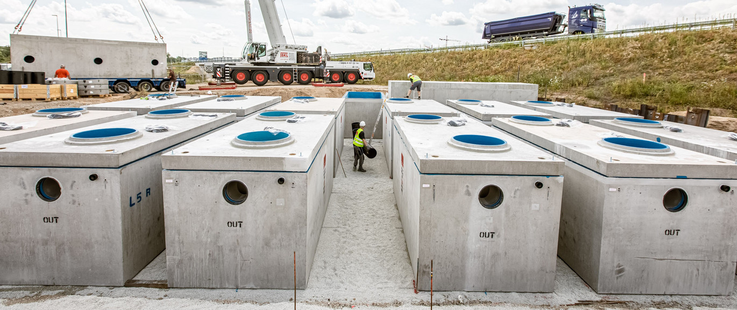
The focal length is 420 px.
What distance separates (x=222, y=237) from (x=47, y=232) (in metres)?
1.96

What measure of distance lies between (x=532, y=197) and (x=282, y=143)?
3019 mm

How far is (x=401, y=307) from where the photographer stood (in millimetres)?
4418

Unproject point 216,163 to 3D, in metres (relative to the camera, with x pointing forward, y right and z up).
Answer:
(4.50, -1.65, -0.10)

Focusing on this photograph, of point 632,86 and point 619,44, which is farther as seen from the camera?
point 619,44

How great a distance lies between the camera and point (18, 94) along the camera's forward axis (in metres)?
17.1

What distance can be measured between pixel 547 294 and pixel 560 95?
69.2 ft

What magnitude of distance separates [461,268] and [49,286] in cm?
468

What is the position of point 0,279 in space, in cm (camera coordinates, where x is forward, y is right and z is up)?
(471, -417, -141)

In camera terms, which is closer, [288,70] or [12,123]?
[12,123]

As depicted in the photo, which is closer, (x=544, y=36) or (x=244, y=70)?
(x=244, y=70)

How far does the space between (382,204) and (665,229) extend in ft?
15.3

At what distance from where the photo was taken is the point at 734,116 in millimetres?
15531

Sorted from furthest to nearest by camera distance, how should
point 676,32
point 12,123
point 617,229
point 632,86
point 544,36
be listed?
1. point 544,36
2. point 676,32
3. point 632,86
4. point 12,123
5. point 617,229

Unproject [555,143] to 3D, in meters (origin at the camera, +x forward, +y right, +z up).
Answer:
(5.62, 2.54, 0.16)

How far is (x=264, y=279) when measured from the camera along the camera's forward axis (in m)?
4.71

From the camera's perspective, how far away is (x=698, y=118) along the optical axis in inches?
362

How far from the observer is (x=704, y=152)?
557 cm

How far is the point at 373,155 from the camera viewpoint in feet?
33.8

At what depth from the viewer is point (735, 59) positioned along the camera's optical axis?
847 inches

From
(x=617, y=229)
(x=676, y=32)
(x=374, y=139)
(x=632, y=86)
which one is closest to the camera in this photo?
(x=617, y=229)

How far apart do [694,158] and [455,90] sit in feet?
36.6

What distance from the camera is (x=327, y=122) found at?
792cm
